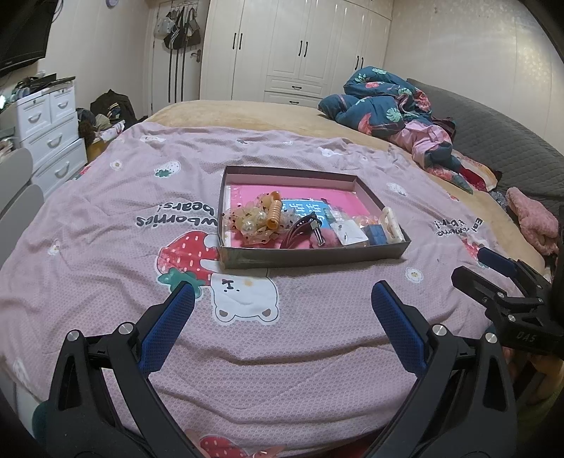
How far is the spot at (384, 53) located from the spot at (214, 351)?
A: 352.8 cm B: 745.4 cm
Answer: A: 352.8 cm
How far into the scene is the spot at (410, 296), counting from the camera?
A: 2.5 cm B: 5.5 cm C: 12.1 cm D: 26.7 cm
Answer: D: 26.7 cm
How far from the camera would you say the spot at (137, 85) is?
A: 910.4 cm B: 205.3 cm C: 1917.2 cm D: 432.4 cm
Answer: B: 205.3 cm
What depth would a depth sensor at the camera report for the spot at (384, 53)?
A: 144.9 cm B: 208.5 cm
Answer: B: 208.5 cm
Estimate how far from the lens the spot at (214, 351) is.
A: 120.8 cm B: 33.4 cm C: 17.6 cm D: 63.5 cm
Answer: C: 17.6 cm
